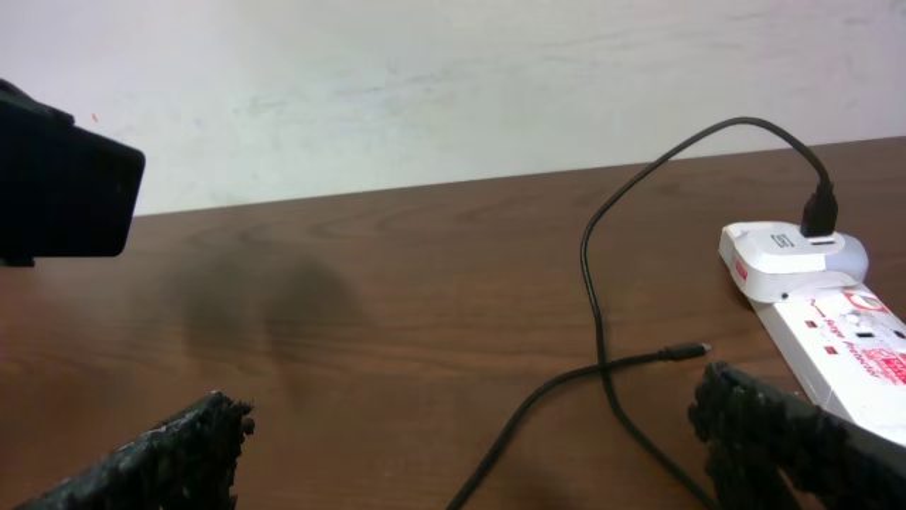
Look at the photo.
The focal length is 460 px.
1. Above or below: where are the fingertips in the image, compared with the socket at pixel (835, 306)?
The fingertips appear below the socket at pixel (835, 306) in the image.
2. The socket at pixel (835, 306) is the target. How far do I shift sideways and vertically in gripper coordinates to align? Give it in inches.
Shift 9.4 inches right and 3.0 inches down.
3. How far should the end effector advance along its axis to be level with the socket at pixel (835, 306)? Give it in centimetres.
About 17.2 centimetres, forward only.
